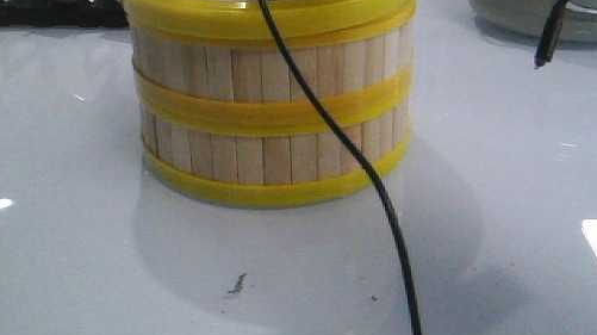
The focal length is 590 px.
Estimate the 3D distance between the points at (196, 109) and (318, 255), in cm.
12.2
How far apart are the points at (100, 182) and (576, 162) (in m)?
0.36
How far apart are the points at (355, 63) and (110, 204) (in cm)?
19.8
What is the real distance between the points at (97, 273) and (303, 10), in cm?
19.8
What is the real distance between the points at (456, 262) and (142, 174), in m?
0.24
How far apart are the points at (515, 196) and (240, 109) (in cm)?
20.5
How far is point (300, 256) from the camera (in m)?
0.36
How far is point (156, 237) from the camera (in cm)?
37.8
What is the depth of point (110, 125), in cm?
52.2
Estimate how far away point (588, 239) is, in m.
0.37
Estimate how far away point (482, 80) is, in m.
0.61
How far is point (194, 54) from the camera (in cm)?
36.7
